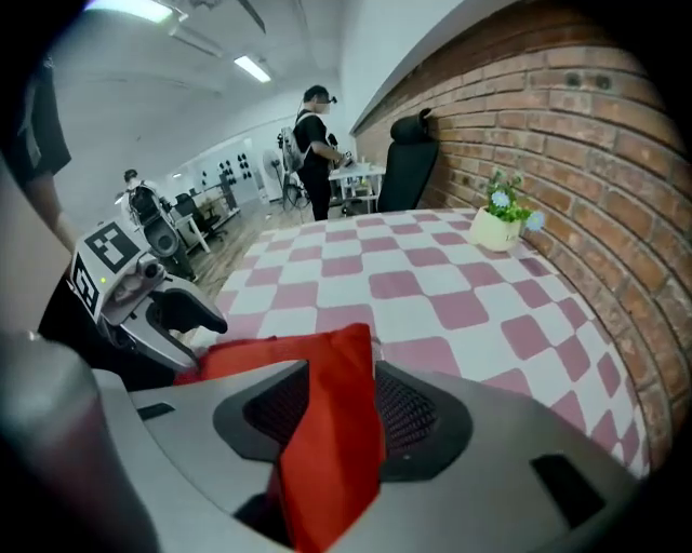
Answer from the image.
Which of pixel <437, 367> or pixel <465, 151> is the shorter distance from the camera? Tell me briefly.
Pixel <437, 367> is closer to the camera.
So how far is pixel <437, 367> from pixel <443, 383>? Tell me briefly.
Just about 12.1 cm.
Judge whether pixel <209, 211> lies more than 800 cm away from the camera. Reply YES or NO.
NO
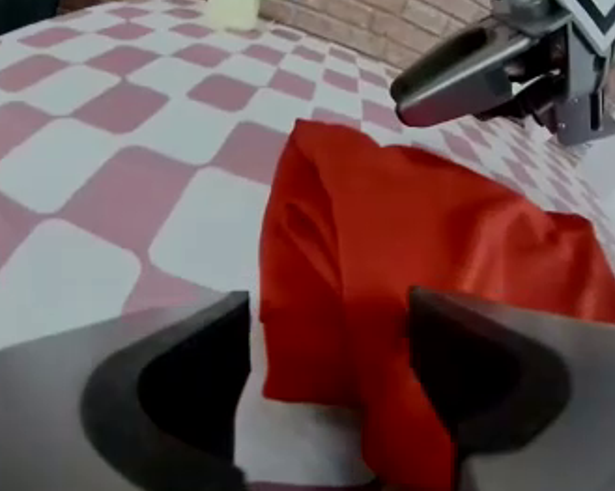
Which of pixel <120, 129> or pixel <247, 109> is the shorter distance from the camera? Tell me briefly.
Pixel <120, 129> is closer to the camera.
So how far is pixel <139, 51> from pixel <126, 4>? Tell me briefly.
Just about 25.6 cm.
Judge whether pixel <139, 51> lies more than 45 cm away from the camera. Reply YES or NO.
NO
